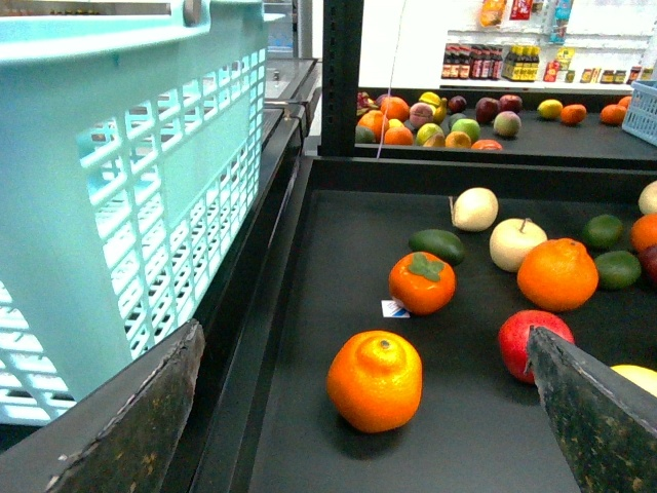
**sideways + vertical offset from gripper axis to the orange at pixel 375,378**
Right by 0.036 meters and down by 0.230 meters

